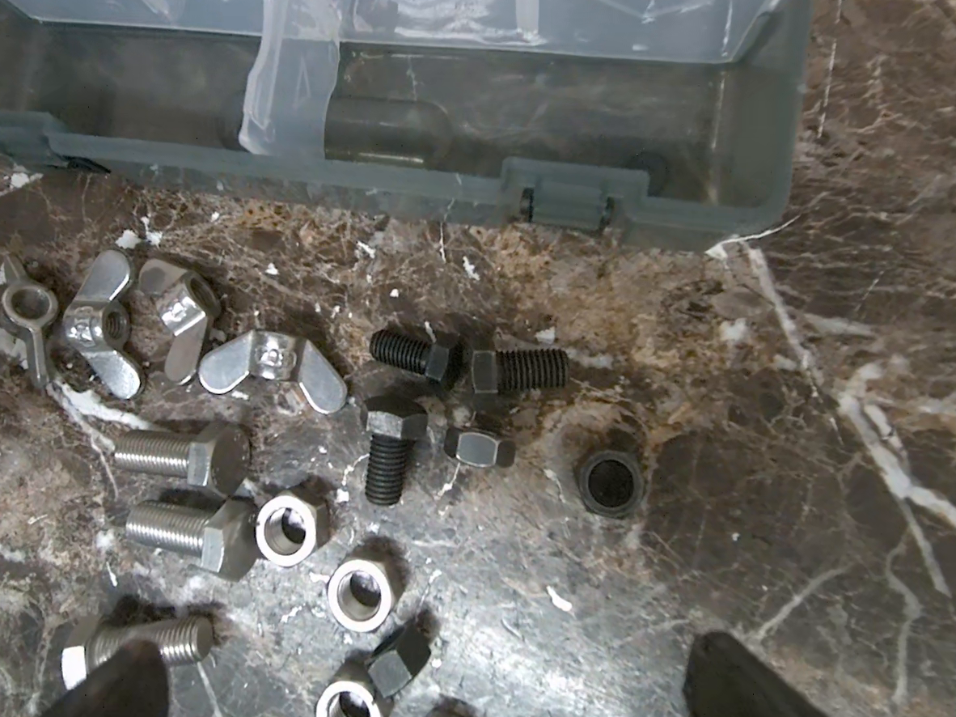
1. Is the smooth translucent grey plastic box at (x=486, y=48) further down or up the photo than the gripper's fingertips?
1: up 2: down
1
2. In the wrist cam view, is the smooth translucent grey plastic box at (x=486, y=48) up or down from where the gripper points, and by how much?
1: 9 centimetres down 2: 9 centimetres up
2
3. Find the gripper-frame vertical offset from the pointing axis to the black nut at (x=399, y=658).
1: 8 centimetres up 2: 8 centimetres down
2
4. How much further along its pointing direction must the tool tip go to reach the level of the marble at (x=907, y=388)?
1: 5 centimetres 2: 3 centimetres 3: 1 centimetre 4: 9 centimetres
4
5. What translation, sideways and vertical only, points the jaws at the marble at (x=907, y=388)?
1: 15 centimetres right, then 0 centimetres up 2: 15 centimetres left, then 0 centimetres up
1
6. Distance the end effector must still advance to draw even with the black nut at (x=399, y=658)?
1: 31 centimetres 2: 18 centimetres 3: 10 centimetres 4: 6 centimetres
4
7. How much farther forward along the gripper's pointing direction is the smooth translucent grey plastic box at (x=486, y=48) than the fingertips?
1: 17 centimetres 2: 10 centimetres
1
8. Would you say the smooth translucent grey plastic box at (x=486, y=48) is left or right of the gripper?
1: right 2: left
1
